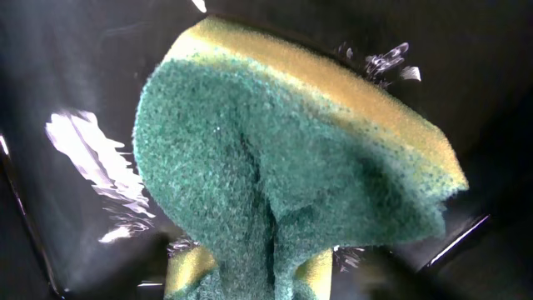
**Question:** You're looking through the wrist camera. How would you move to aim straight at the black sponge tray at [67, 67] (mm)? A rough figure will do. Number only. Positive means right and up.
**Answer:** (-58, 59)

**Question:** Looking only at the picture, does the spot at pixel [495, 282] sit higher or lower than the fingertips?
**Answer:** lower

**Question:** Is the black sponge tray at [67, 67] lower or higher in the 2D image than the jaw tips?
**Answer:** higher

